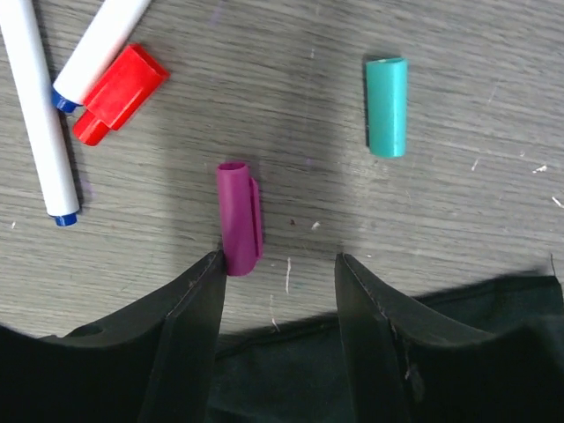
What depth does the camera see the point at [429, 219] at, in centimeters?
14.7 centimeters
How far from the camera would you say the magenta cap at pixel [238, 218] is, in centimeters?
13.4 centimeters
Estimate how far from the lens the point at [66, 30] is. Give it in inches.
4.5 inches
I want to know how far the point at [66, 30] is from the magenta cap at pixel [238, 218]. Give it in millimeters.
78 millimeters
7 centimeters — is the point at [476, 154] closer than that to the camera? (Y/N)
N
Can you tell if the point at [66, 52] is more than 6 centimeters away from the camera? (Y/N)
Y
